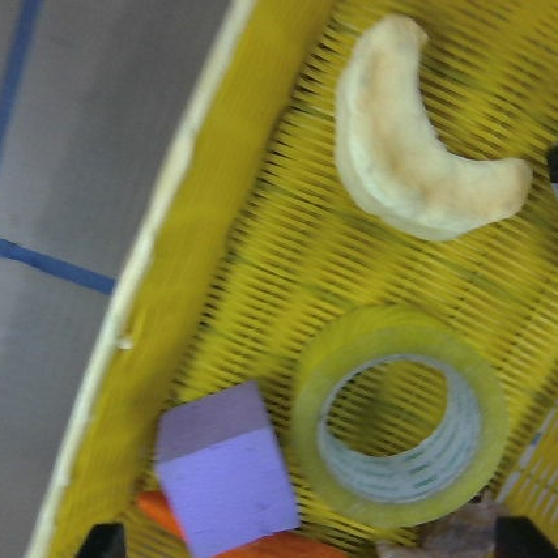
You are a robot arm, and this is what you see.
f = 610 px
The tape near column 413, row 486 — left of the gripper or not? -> nope
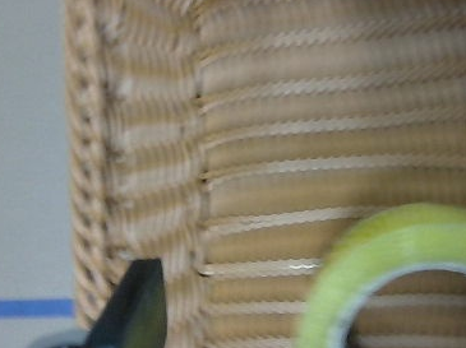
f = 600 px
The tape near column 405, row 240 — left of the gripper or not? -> nope
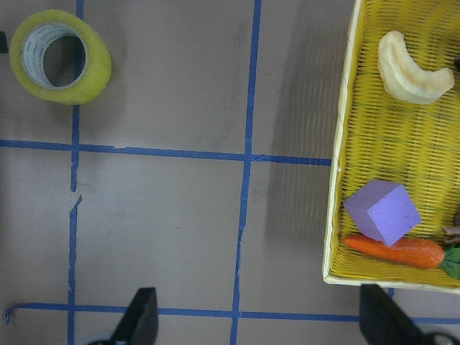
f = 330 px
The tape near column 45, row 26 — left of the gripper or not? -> yep
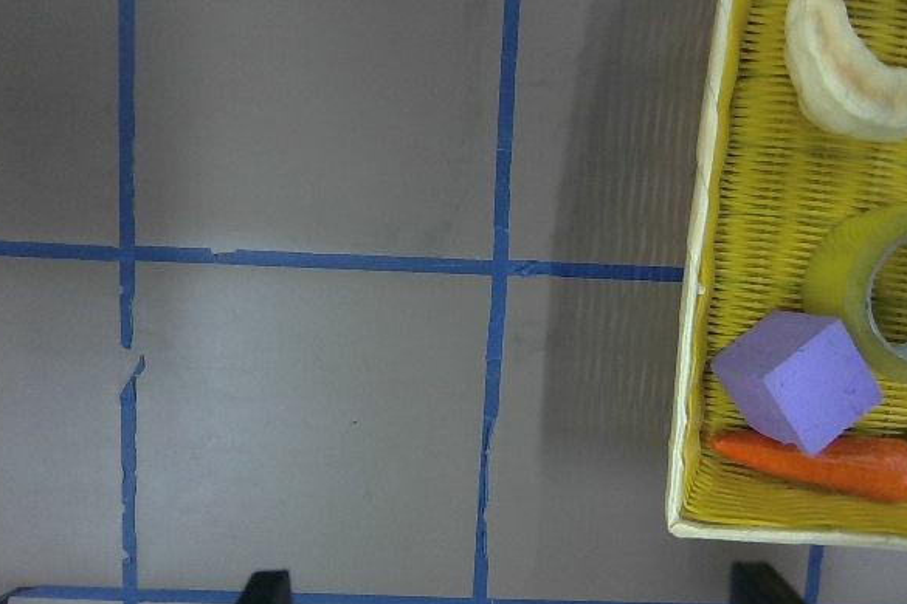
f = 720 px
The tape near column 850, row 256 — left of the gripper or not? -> nope
